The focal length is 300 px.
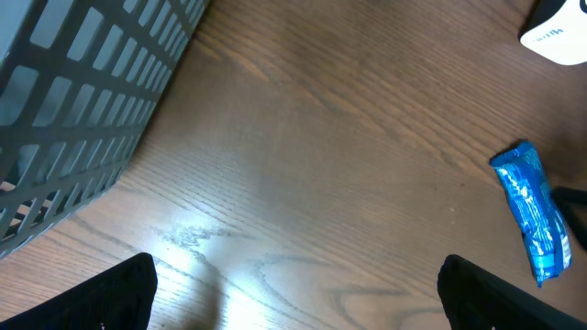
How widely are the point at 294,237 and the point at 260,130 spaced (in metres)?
0.143

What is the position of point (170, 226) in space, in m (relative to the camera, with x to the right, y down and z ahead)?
(-0.153, 0.074, 0.362)

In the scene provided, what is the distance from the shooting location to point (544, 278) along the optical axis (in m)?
0.409

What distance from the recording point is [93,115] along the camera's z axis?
0.186 m

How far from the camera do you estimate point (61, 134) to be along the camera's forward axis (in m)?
0.162

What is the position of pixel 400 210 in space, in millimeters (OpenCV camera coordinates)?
(139, 59, 395)

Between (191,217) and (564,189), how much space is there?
0.439 m

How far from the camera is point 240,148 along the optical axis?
363 millimetres

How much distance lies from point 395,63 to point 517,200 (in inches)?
9.64

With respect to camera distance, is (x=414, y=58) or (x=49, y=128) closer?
(x=49, y=128)

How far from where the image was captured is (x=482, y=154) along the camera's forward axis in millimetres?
402

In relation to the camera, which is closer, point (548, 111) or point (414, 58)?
point (414, 58)

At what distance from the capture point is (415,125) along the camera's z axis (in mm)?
386

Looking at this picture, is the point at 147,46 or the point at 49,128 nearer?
the point at 49,128

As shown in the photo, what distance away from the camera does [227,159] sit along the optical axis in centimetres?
36.2

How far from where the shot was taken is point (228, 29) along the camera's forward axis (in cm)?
34.8

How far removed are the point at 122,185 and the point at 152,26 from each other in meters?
0.219
